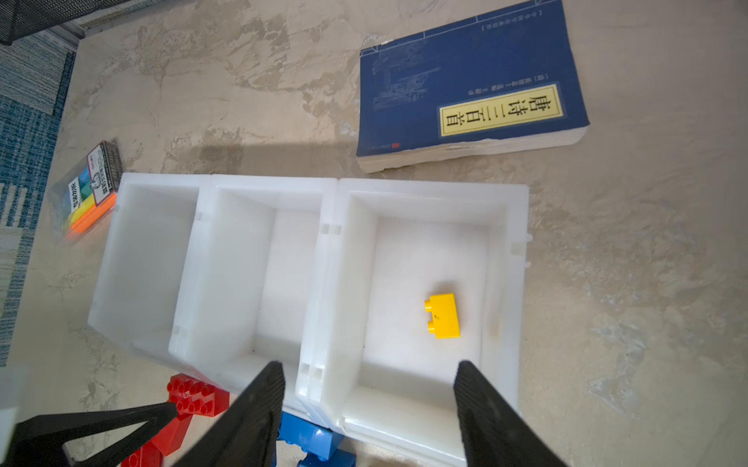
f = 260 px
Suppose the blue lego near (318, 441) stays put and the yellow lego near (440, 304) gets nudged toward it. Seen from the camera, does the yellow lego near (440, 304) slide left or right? Left
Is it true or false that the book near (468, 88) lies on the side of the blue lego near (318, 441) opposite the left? True
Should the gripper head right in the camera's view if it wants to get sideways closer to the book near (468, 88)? Yes
